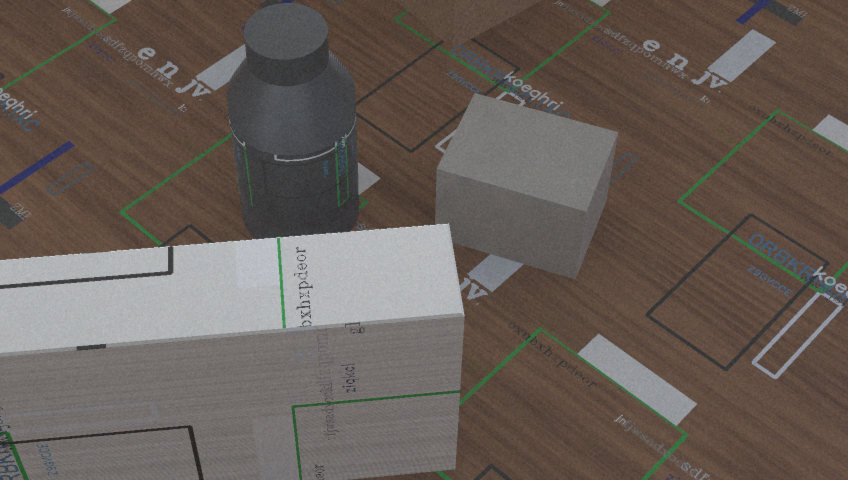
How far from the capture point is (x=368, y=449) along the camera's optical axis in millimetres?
477

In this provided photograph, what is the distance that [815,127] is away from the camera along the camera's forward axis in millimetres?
606

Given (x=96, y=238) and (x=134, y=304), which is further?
(x=96, y=238)

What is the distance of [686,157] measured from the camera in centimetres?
59.4

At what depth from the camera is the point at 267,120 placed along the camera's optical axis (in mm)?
504

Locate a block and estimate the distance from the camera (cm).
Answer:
(524,184), 52.8 cm

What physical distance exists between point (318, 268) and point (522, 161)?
0.425 ft

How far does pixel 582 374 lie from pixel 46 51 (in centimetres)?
28.9

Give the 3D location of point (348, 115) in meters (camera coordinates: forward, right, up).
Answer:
(0.516, -0.028, 0.046)

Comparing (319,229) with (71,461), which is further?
(319,229)

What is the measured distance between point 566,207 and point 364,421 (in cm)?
11.9

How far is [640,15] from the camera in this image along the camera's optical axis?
25.65 inches

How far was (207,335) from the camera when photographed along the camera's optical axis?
417 mm

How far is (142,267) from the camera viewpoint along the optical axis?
0.433 m

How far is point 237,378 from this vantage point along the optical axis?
1.428ft

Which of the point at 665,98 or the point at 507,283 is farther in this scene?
the point at 665,98

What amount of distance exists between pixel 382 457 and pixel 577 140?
0.149 metres

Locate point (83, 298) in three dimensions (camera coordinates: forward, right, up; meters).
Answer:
(0.425, -0.104, -0.018)
